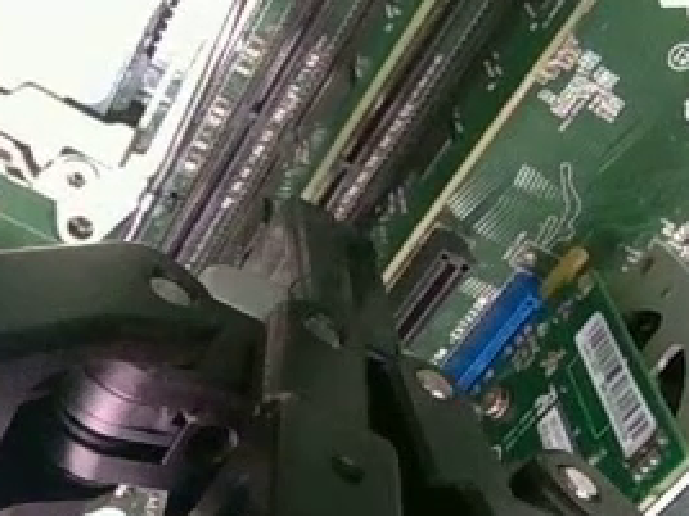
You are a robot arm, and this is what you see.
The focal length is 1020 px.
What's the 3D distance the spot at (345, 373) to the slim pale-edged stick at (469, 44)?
Approx. 8.8cm.
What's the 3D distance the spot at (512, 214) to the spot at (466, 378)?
Approx. 3.6cm.
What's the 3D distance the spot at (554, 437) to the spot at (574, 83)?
Approx. 6.6cm.
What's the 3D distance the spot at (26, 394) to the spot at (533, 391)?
Approx. 11.6cm.
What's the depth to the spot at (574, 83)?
Approx. 19.7cm.
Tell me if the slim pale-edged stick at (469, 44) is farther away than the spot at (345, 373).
Yep.
